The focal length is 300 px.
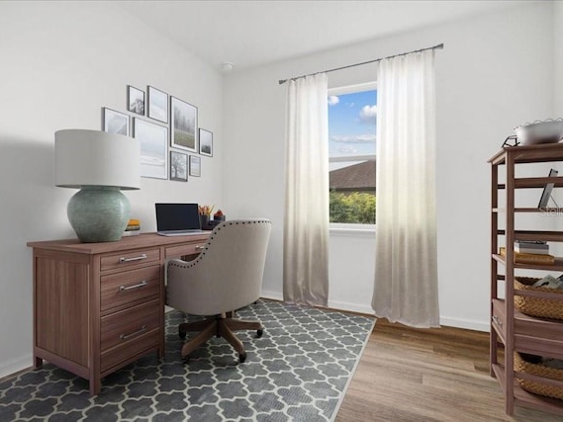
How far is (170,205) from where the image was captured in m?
2.54

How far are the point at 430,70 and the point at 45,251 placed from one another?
3.13 meters

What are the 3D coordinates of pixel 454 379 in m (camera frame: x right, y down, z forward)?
(1.02, 1.00, 1.74)

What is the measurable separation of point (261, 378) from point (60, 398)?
1.05 meters

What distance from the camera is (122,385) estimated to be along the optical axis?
1.65 metres

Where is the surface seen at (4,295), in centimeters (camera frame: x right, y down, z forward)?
(-165, 50, 175)

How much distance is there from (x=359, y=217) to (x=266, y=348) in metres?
1.60

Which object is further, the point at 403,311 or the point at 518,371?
the point at 403,311

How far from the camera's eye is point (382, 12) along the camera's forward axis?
243cm

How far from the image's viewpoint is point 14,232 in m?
1.79

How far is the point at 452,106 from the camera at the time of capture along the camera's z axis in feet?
8.40

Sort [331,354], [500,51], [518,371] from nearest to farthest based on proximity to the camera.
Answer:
[518,371], [331,354], [500,51]

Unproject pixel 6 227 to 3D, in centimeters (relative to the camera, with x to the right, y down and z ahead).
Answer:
(-164, 10, 175)

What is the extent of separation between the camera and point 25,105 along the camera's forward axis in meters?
1.84

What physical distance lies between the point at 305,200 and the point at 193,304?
1.57 meters

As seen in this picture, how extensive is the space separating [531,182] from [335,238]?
174 cm

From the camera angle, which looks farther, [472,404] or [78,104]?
[78,104]

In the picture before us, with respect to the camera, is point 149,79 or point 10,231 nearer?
point 10,231

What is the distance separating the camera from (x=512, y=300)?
4.62 ft

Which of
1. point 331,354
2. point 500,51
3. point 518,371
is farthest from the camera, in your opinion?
point 500,51

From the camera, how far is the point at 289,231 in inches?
121

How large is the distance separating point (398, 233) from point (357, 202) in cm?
60

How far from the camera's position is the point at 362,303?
2913mm
